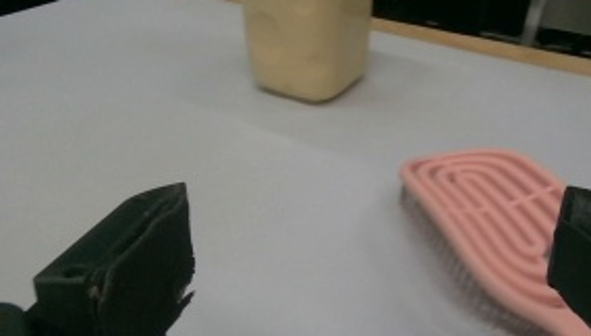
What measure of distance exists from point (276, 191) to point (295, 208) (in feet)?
0.066

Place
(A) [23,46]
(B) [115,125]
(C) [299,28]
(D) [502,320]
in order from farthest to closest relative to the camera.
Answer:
(A) [23,46], (B) [115,125], (C) [299,28], (D) [502,320]

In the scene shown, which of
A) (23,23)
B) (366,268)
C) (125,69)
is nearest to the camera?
(366,268)

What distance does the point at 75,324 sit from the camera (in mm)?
64

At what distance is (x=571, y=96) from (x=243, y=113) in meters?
0.268

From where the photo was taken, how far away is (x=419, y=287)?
0.212 m

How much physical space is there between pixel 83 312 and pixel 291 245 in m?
0.181

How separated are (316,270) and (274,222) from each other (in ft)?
0.140

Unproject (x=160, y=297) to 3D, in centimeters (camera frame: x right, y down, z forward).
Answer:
(-2.4, 2.3, 8.0)

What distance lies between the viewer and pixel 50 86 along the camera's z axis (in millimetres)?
416

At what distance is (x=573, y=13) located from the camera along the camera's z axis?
1.470 metres

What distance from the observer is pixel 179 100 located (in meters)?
0.383

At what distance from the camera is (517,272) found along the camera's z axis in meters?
0.177

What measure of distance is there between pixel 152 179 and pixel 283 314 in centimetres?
13.8

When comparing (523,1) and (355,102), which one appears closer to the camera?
(355,102)

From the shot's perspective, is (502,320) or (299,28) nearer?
(502,320)

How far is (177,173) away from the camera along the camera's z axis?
30.0 cm

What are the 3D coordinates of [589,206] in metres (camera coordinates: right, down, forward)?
(0.054, 0.007, 0.078)

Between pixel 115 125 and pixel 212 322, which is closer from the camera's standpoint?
pixel 212 322

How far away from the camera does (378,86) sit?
38.9 cm

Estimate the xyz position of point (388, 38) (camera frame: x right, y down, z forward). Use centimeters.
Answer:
(10.0, -13.7, 47.9)

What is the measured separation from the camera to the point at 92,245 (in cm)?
7.1

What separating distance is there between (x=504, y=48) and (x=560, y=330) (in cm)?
40.7
